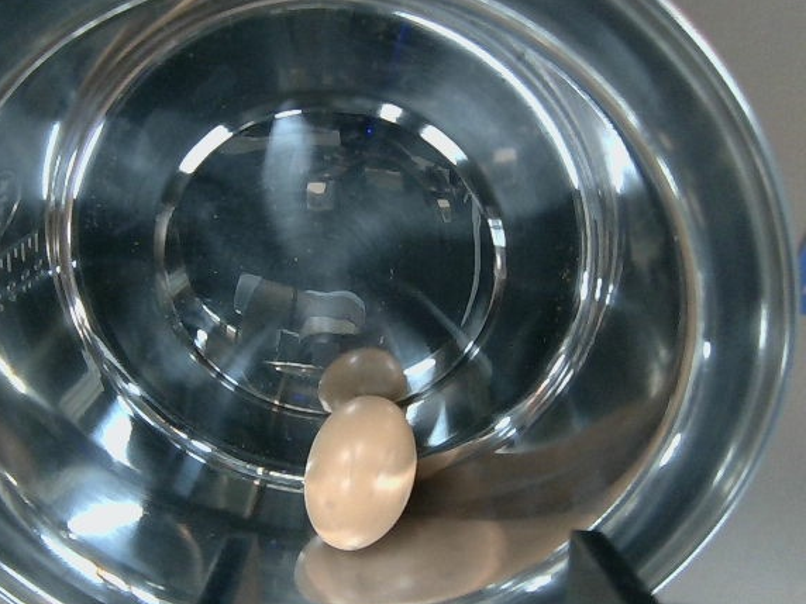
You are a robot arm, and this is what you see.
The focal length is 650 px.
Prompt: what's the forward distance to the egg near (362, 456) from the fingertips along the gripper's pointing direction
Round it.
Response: 9 centimetres

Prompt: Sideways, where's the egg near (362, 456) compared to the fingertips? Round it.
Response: 1 centimetre to the left

